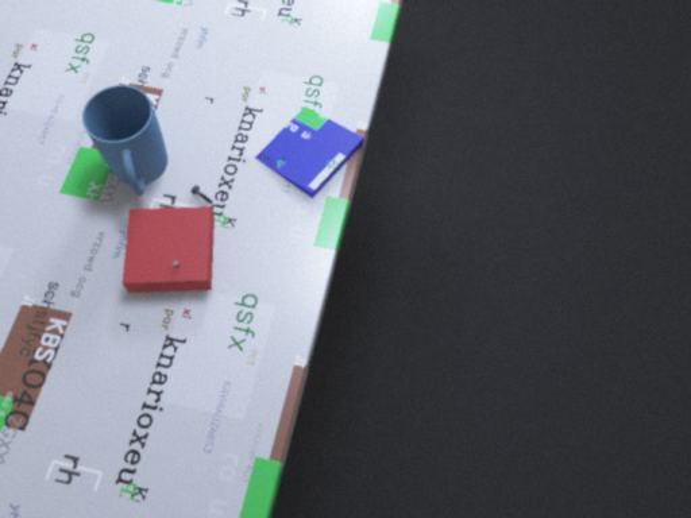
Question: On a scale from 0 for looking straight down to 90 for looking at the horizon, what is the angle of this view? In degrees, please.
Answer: 25

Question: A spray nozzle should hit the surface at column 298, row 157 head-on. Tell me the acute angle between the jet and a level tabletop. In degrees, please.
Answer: 81

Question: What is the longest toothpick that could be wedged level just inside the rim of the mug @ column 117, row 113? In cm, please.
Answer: 7

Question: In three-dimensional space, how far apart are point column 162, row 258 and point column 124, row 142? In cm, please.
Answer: 13

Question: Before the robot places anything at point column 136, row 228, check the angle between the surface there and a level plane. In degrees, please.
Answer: 0

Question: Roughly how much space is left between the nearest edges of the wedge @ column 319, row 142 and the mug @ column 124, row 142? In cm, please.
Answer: 11

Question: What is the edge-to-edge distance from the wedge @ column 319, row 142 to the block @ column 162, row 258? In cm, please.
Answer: 9

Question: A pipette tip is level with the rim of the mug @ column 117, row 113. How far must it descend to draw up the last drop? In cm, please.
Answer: 10

